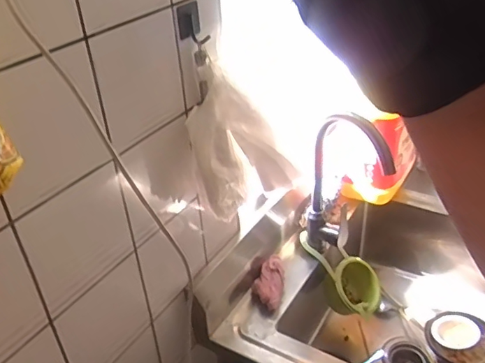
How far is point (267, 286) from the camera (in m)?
0.936
